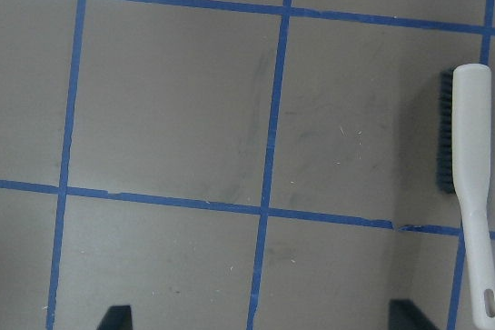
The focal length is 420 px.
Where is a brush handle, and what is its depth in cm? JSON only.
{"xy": [471, 79], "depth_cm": 43.6}
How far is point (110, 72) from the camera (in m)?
0.498
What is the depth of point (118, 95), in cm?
49.9
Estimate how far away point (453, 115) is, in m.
0.449
